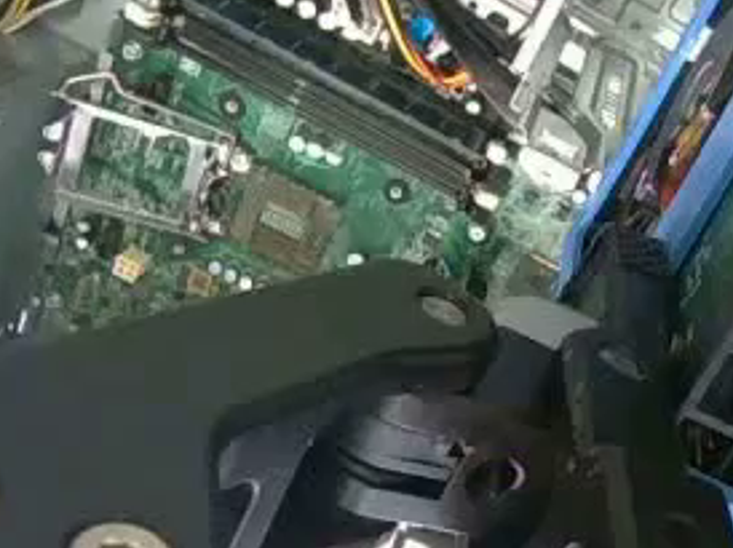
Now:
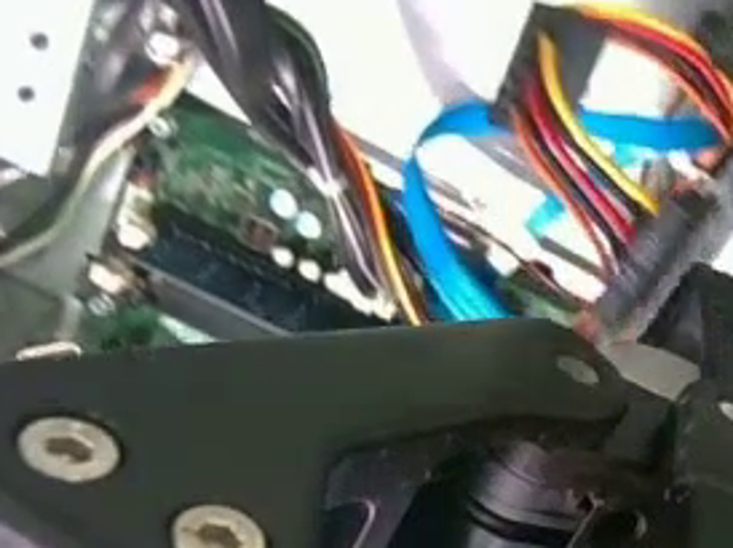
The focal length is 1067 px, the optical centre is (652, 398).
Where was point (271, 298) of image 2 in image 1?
[275, 29]
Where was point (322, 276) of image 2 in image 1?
[317, 15]
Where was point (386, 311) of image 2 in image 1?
[372, 37]
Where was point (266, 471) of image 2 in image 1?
on the gripper
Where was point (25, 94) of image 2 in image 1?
out of view
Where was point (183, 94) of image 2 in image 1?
out of view
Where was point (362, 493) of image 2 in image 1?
on the gripper
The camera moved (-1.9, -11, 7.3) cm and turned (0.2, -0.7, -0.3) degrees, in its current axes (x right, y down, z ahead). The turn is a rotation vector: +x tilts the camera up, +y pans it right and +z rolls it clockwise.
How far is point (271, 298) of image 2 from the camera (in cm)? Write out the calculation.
Same point in image 1: (275, 29)
Lens distortion: small
Without the rotation = (275, 29) rotated by (-0.2, 0.7, 0.3) degrees = (292, 33)
Parallax in y = 33 - 298 = -265 px
Pixels from centre = 33 - 398 = -365 px
Depth = (focal length * move down - pixels from centre * move ahead) / parallax = (1067 * (-11) - (-365) * 7.3) / (-265) = (-11737 - (-2664.5)) / (-265) = -9072.5 / (-265) = 34.2 cm
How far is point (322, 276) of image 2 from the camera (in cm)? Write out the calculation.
Same point in image 1: (317, 15)
Lens distortion: small
Without the rotation = (317, 15) rotated by (-0.2, 0.7, 0.3) degrees = (334, 19)
Parallax in y = 19 - 276 = -257 px
Pixels from centre = 19 - 398 = -379 px
Depth = (focal length * move down - pixels from centre * move ahead) / parallax = (1067 * (-11) - (-379) * 7.3) / (-257) = (-11737 - (-2766.7)) / (-257) = -8970.3 / (-257) = 34.9 cm
